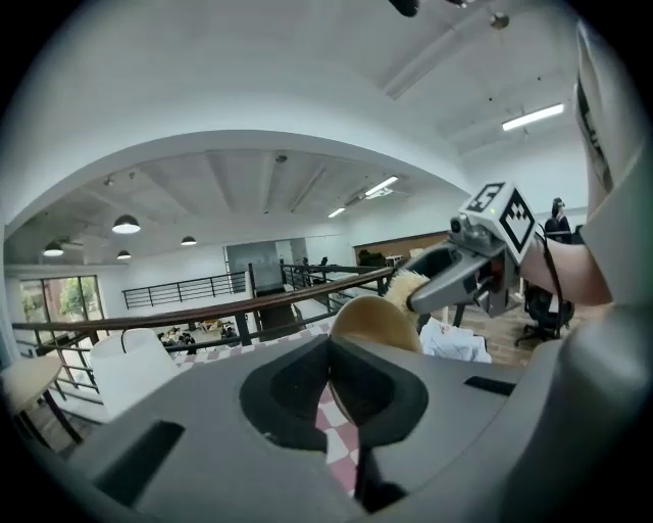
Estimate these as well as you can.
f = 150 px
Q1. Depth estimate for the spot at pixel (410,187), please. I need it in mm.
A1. around 4651 millimeters

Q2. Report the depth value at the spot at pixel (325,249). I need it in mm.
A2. around 7029 millimeters

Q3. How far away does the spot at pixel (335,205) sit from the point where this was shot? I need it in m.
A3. around 6.622 meters

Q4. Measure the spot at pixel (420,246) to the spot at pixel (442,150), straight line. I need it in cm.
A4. around 322.9 centimeters

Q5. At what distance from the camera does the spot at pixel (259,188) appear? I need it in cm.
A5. around 455.3 centimeters

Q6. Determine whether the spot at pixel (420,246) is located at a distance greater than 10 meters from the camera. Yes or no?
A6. no

